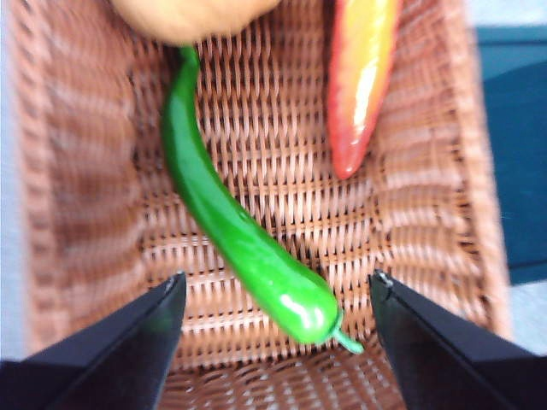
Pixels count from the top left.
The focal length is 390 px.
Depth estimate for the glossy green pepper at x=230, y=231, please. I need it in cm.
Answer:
18.1 cm, roughly.
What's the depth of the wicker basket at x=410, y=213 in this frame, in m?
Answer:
I'd say 0.217 m.
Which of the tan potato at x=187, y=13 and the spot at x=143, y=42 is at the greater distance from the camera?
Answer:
the spot at x=143, y=42
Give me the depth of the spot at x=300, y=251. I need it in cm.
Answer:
Roughly 21.9 cm.
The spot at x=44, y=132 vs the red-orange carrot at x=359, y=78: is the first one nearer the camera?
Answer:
yes
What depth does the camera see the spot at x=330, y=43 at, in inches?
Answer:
9.2 in, roughly.
